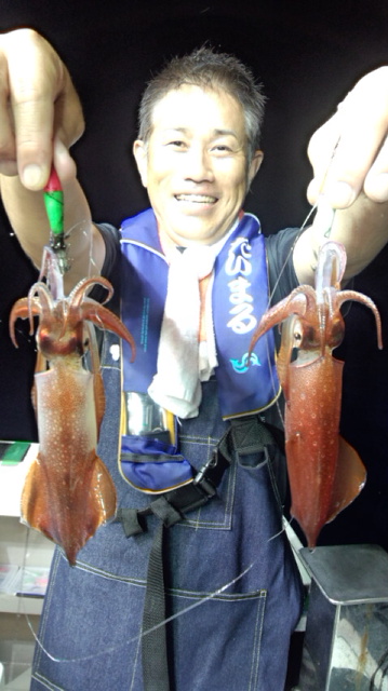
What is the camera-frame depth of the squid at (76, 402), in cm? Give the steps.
Edges: (49, 291), (67, 560)
True size across the view ≈ 18.4 cm
Apparent size = √((67 - 49)² + (560 - 291)²) = 270 px
Focal length ≈ 510 px
Depth = focal length × true size / apparent size = 510 × 18.4 / 270 = 34.8 cm
